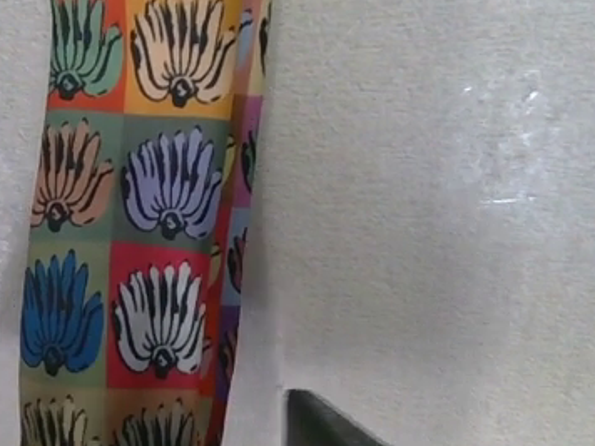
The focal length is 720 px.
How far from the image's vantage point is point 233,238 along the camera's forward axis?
0.130 meters

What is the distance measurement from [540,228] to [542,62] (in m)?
0.033

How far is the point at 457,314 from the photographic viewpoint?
0.162 meters

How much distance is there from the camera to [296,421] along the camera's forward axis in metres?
0.132

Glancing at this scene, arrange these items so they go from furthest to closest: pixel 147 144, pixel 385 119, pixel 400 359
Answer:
pixel 400 359, pixel 385 119, pixel 147 144

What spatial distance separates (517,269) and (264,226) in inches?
2.07

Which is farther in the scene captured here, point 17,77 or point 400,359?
point 400,359

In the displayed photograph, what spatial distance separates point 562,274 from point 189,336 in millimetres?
81

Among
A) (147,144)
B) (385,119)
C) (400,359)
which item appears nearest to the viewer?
(147,144)

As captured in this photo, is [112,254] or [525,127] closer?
[112,254]

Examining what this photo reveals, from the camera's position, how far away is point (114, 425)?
0.397 feet

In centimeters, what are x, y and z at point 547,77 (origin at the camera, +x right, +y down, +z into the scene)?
(4.4, -2.6, 14.3)

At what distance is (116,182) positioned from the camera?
12.2 cm

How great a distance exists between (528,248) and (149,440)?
8.6 centimetres

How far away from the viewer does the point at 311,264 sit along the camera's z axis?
0.505 feet

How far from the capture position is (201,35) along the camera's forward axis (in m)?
0.119

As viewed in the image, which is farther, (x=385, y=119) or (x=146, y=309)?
(x=385, y=119)

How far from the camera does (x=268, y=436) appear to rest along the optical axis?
171 millimetres

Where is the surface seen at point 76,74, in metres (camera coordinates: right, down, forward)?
(-0.038, -0.025, 0.121)

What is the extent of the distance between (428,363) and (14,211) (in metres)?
0.096

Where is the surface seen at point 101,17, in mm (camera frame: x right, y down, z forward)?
(-33, -34, 118)

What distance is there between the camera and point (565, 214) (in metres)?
0.155
